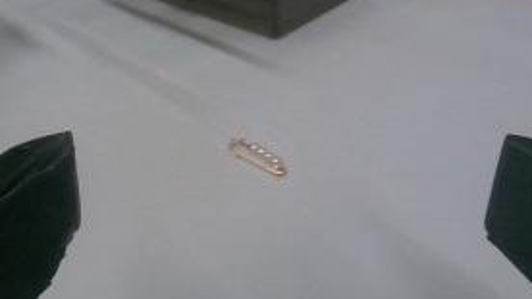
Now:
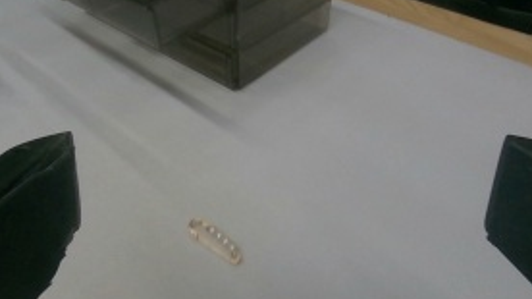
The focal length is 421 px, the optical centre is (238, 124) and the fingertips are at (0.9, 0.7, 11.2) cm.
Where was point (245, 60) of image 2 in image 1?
[284, 9]
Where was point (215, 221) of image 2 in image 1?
[256, 140]
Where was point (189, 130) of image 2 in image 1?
[228, 71]
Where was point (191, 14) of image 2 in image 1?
out of view
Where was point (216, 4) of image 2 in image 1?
out of view
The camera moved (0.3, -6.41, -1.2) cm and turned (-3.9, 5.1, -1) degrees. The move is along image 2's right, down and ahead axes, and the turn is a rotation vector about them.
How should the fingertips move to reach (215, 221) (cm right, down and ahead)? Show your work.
In image 1: (256, 140)
Lens distortion: small
Without the rotation = (256, 140) rotated by (3.9, -5.1, 1) degrees = (218, 111)
Disparity in y = 111 - 221 = -110 px
Pixels from centre = 111 - 124 = -13 px
Depth = (focal length * move down - pixels from centre * move ahead) / disparity = (421 * (-6.41) - (-13) * (-1.2)) / (-110) = (-2698.61 - 15.6) / (-110) = -2714.21 / (-110) = 24.7 cm
Right of the camera = (x - centre x) * depth / focal length = (215 - 238) * 24.7 / 421 = -1.3 cm
Down from the camera = (y - centre y) * depth / focal length = (221 - 124) * 24.7 / 421 = 5.7 cm
From the fingertips = (right, down, depth) - fingertips = (-1.3, 5.7, 24.7) - (0.9, 0.7, 11.2) = (-2.2, 5.0, 13.5) cm
Is that point where the fingertips would close? no
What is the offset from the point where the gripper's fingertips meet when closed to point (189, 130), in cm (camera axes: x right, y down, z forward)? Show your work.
In image 1: (228, 71)
Lens distortion: small
Without the rotation = (228, 71) rotated by (3.9, -5.1, 1) degrees = (191, 41)
Disparity in y = 41 - 130 = -89 px
Pixels from centre = 41 - 124 = -83 px
Depth = (focal length * move down - pixels from centre * move ahead) / disparity = (421 * (-6.41) - (-83) * (-1.2)) / (-89) = (-2698.61 - 99.6) / (-89) = -2798.21 / (-89) = 31.4 cm
Right of the camera = (x - centre x) * depth / focal length = (189 - 238) * 31.4 / 421 = -3.7 cm
Down from the camera = (y - centre y) * depth / focal length = (130 - 124) * 31.4 / 421 = 0.4 cm
From the fingertips = (right, down, depth) - fingertips = (-3.7, 0.4, 31.4) - (0.9, 0.7, 11.2) = (-4.6, -0.3, 20.2) cm
Is that point where the fingertips would close? no
